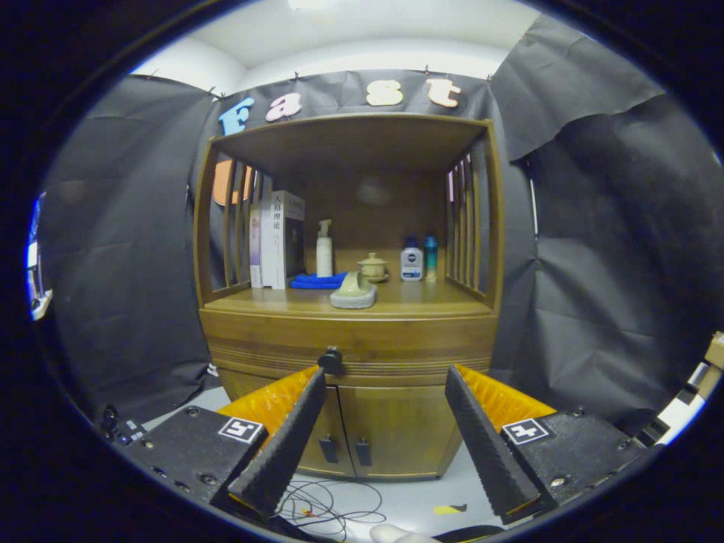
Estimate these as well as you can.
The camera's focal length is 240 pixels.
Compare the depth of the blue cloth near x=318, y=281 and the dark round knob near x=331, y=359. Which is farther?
The blue cloth.
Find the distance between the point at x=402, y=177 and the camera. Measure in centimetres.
67.0 cm.
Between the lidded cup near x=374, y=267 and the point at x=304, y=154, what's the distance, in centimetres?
37.8 cm.
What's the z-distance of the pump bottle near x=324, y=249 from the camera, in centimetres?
67.3 cm.
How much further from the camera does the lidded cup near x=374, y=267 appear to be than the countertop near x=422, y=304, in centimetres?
21.3 cm.
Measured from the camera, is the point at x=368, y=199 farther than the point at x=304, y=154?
Yep.
